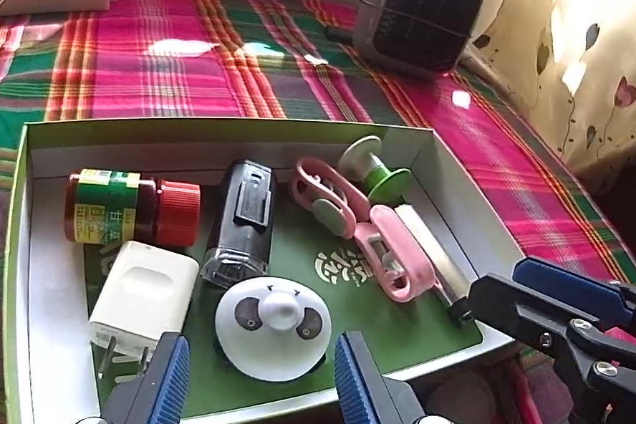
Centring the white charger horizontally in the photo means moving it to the right.
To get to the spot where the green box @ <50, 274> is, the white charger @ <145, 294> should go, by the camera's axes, 47 millimetres to the left, 4 millimetres up and 16 millimetres forward.
